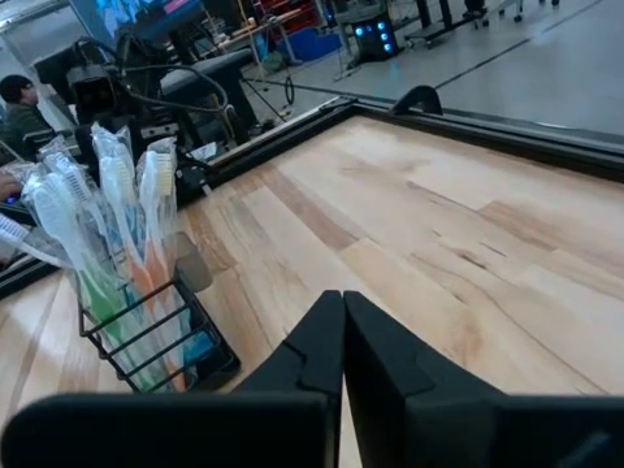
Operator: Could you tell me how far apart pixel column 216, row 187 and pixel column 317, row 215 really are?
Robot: Just about 29.1cm.
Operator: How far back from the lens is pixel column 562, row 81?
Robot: The depth is 277.2cm.
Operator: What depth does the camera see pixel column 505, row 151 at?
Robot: Looks like 48.1cm.
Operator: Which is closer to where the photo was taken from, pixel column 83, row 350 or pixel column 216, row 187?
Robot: Pixel column 83, row 350, it seems.
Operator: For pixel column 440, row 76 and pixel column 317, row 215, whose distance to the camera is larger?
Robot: Pixel column 440, row 76 is farther.
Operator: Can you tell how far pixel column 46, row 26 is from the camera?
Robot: Maybe 410.0cm.
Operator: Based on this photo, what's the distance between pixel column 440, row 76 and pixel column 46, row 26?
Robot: Roughly 384.8cm.
